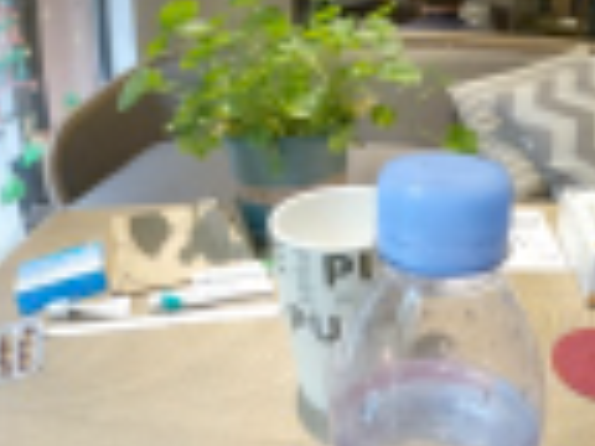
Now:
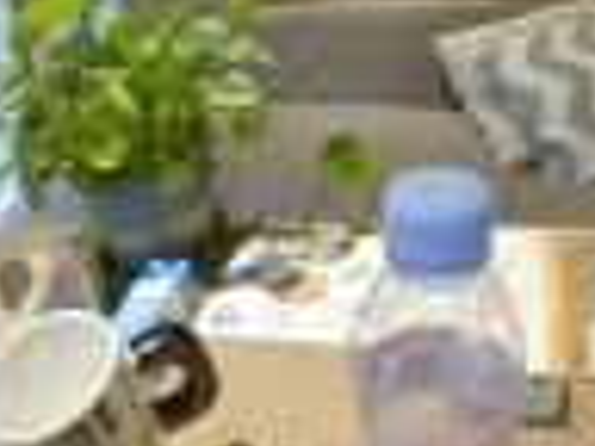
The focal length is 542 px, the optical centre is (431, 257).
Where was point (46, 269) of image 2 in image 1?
[187, 221]
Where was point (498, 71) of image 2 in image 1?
[511, 113]
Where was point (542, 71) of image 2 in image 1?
[550, 112]
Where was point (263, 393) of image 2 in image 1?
hidden
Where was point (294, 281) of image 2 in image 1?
hidden
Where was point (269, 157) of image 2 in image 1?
hidden
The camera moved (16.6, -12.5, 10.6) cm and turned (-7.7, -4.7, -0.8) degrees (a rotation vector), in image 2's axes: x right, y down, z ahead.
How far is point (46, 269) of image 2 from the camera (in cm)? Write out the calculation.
Match in image 1: (187, 221)
Lens distortion: too large to triangulate
Depth ≈ 43.3 cm
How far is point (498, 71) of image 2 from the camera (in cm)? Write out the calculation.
Match in image 1: (511, 113)
Lens distortion: too large to triangulate
Depth ≈ 113.5 cm
